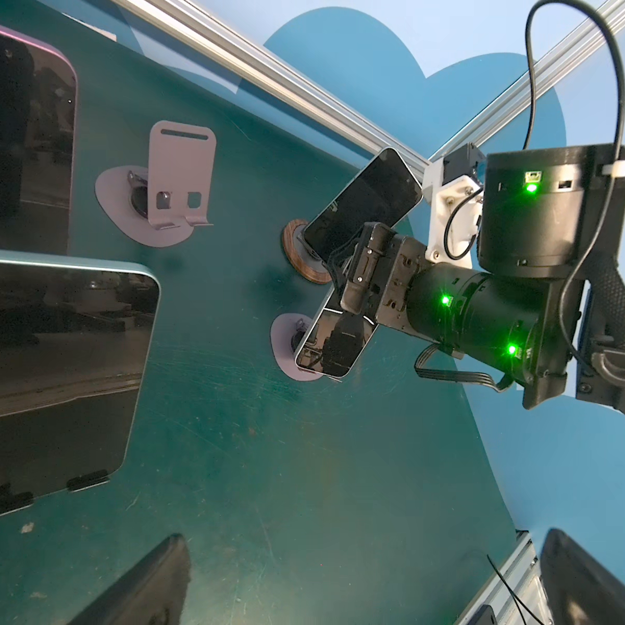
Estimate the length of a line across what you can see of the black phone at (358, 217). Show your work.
Physical span ≈ 14.0 cm
Edge pixels: (318, 257), (408, 168)
Span in the image = √((408 - 318)² + (257 - 168)²) = 127 px
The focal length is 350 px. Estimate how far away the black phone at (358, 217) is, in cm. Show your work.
Distance from the camera = focal length · physical span / span in the image = 350 · 14.0 / 127 = 38.6 cm
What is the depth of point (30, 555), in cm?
21.6
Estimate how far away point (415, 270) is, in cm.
26.5
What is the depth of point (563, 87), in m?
0.585
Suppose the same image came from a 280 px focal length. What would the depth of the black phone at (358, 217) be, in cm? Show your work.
Distance from the camera = focal length · physical span / span in the image = 280 · 14.0 / 127 = 30.9 cm
